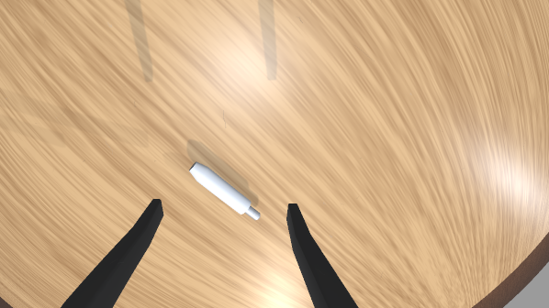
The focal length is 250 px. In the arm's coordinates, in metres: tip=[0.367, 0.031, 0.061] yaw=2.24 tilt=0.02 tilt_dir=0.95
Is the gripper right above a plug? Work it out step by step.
Plug: at (223, 190)
Going straight down, the gripper lands at: (228, 173)
Error right in the image: about -0.003 m
Error up in the image: about -0.005 m
Image right, in the arm's axes = (cos(yaw), sin(yaw)) = (cos(2.24), sin(2.24)) = (-0.620, 0.784)
Image up, in the arm's axes = (-sin(yaw), cos(yaw)) = (-0.784, -0.620)
Move = error right * image right + error up * image up = -0.003 * (-0.620, 0.784) + (-0.005) * (-0.784, -0.620) = (0.006, 0.001) m
Target = tip + move = (0.367, 0.031) + (0.006, 0.001) = (0.373, 0.032) m
Distance to move = sqrt(0.006^2 + 0.001^2) = 0.006 m
Lined up (within 0.02 m)? 0.006 < 0.02, so yes
